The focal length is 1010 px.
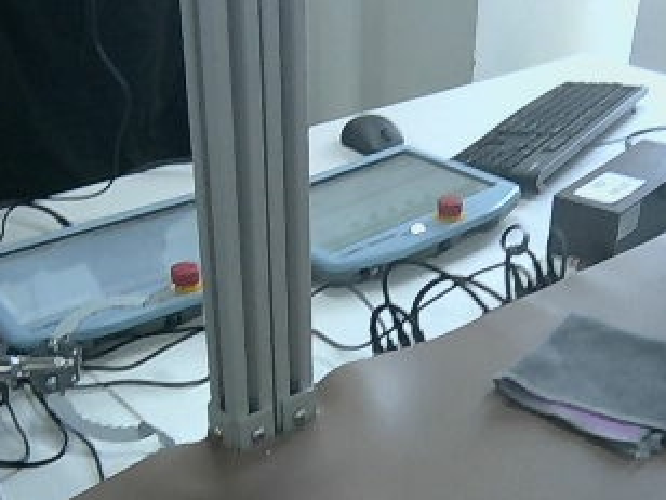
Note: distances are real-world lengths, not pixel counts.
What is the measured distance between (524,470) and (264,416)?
16.5cm

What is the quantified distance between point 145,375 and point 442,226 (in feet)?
1.232

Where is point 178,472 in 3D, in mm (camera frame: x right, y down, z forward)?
(-95, 136, 608)

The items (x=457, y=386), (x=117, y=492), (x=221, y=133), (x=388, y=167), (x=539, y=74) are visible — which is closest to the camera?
(x=221, y=133)

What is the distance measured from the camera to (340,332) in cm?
95.6

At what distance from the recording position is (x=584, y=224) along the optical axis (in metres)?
1.078

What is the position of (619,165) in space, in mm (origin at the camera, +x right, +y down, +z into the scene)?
(333, -97, 1173)

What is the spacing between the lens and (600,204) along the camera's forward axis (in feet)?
3.516

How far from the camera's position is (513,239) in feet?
3.715

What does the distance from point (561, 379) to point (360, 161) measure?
0.633m

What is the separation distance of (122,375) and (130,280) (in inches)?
5.41

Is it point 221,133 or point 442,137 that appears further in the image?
point 442,137

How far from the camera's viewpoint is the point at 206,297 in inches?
23.42

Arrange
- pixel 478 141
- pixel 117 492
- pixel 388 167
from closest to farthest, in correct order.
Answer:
pixel 117 492, pixel 388 167, pixel 478 141

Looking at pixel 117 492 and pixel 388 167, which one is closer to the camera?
pixel 117 492

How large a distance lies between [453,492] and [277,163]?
21.9 cm

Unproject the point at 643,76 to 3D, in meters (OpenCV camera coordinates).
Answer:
(0.511, -0.283, 1.676)

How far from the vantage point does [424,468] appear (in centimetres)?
61.1

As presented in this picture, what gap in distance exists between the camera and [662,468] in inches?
23.97

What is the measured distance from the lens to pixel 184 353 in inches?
36.85

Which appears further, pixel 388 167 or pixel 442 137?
pixel 442 137

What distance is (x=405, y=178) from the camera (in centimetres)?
123.4

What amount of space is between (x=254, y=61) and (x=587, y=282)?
40.6cm
